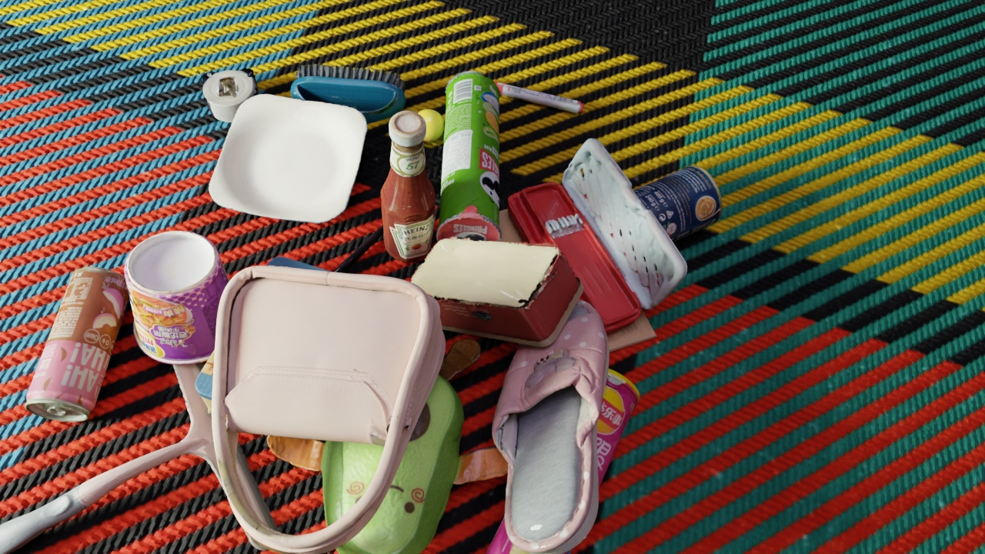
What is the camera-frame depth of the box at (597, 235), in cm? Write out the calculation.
Edges: (530, 186), (631, 323)
Real size parallel to the image plane ≈ 18.6 cm
Size in pixels = √((631 - 530)² + (323 - 186)²) = 170 px
Focal length ≈ 710 px
Depth = focal length × real size / size in pixels = 710 × 18.6 / 170 = 77.7 cm
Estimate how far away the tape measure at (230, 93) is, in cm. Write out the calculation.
Edges: (202, 91), (257, 91)
Real size parallel to the image plane ≈ 6.9 cm
Size in pixels = 257 - 202 = 55 px
Depth = focal length × real size / size in pixels = 710 × 6.9 / 55 = 89.1 cm
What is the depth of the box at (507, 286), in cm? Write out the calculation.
Edges: (412, 276), (577, 301)
Real size parallel to the image plane ≈ 16.9 cm
Size in pixels = √((577 - 412)² + (301 - 276)²) = 167 px
Depth = focal length × real size / size in pixels = 710 × 16.9 / 167 = 71.9 cm
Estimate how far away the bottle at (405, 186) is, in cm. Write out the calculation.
Edges: (409, 110), (408, 262)
Real size parallel to the image plane ≈ 15.7 cm
Size in pixels = √((409 - 408)² + (262 - 110)²) = 152 px
Depth = focal length × real size / size in pixels = 710 × 15.7 / 152 = 73.3 cm
